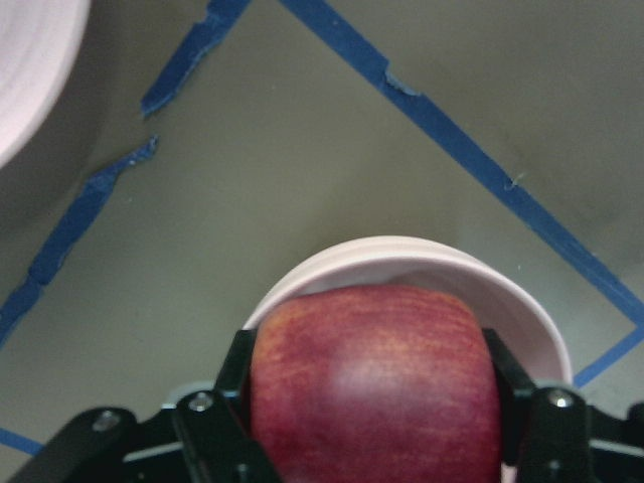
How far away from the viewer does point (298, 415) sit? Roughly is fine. about 12 cm
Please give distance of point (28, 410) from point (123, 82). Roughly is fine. about 16 cm
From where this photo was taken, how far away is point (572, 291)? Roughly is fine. about 22 cm
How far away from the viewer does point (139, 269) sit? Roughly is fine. about 19 cm
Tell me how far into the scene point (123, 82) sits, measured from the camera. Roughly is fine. about 16 cm
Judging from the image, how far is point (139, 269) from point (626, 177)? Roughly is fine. about 20 cm
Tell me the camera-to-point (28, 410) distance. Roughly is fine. about 22 cm
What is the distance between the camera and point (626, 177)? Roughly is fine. about 20 cm
